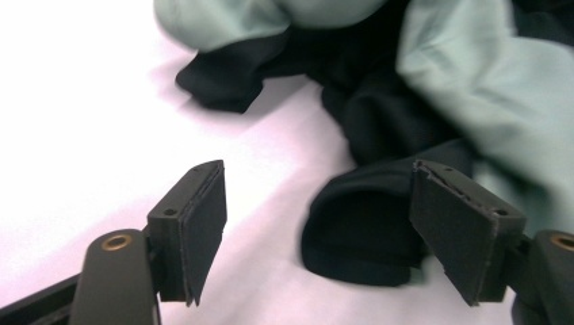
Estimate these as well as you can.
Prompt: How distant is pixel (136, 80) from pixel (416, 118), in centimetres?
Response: ~18.0 cm

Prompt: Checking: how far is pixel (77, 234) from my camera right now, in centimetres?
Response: Looks like 13.3 cm.

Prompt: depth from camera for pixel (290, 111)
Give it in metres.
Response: That's 0.204 m.

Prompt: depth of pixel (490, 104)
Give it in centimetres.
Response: I'd estimate 13.8 cm.

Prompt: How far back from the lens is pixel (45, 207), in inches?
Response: It's roughly 5.4 in from the lens.

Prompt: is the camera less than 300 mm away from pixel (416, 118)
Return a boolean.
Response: true

